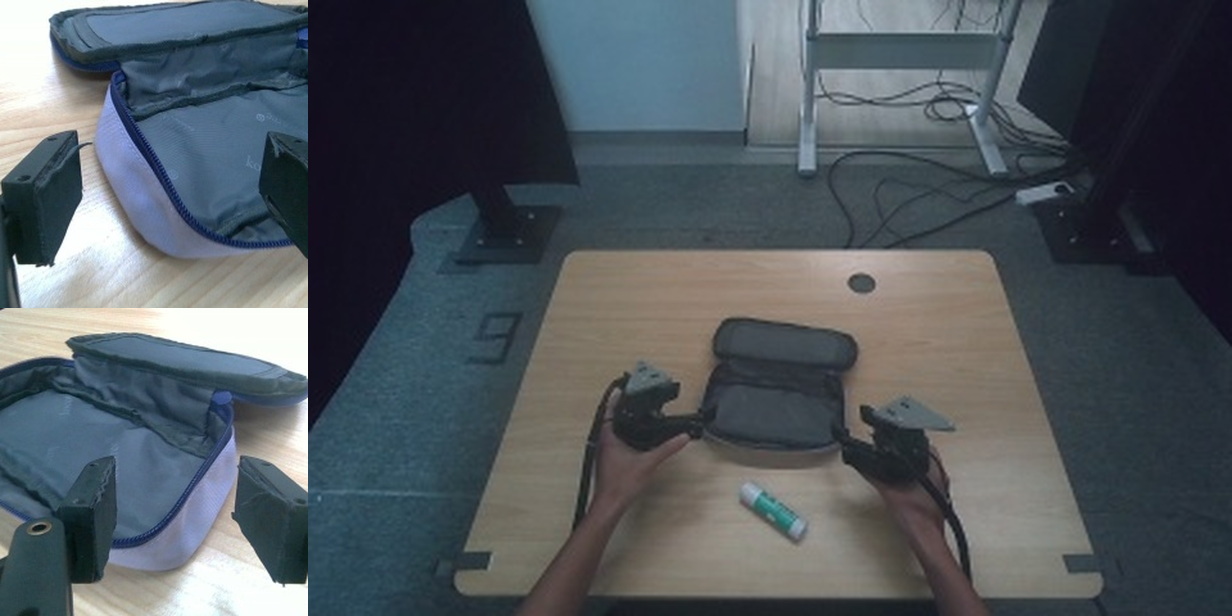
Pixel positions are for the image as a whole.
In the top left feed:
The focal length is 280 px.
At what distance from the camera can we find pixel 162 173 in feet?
0.408

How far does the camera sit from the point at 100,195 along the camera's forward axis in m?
0.160

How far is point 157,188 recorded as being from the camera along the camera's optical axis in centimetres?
12.5

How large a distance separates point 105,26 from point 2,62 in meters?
0.081

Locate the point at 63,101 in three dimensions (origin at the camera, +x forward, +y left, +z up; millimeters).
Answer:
(194, 63, 36)

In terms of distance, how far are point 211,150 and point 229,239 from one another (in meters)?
0.077

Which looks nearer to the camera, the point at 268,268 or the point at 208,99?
the point at 268,268

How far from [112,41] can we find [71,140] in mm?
125

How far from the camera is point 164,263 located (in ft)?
0.477

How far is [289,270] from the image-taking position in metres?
0.155

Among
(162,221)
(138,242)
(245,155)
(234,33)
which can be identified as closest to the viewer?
(162,221)

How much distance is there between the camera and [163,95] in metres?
0.199

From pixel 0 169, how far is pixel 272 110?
193 millimetres

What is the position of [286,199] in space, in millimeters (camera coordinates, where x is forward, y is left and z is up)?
(77, -37, -13)

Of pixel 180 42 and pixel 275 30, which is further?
pixel 275 30

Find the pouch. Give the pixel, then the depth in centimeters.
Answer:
(164, 192), 12.2 centimeters

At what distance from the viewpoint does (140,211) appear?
0.137m

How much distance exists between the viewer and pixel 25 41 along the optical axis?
0.727 ft
